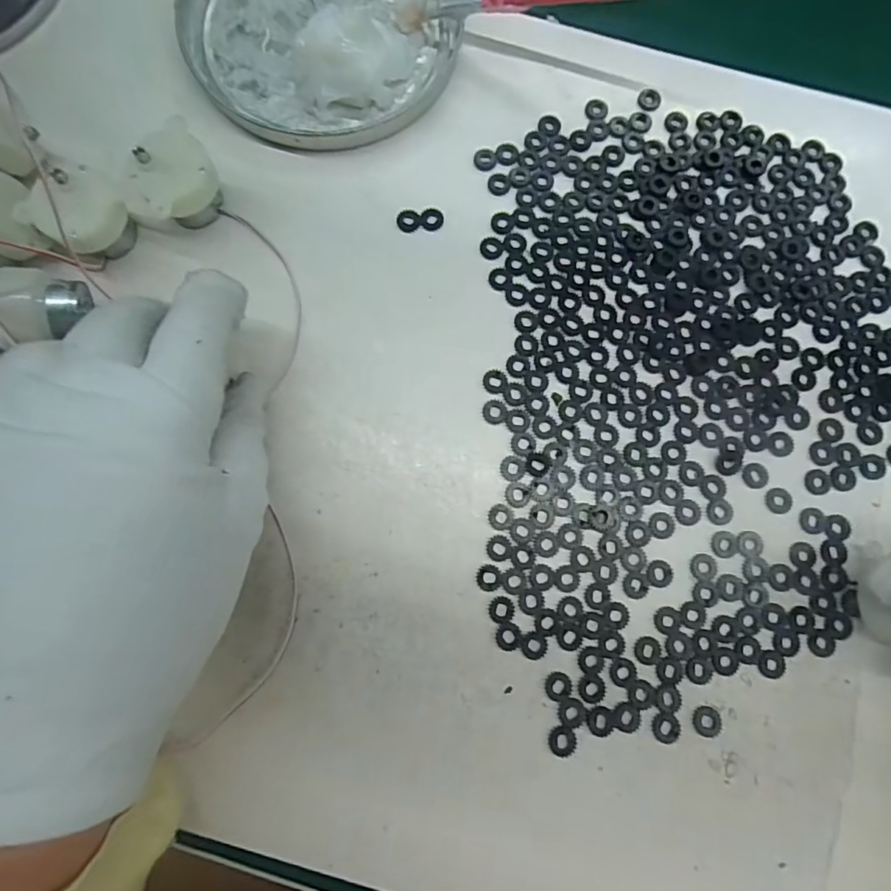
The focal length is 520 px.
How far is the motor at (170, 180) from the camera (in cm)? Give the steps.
Opposite edges: (170, 118), (170, 229)
True span ≈ 4.7 cm
Apparent span = 229 - 118 = 111 px
Depth = focal length · true span / apparent span = 520 · 4.7 / 111 = 22.0 cm
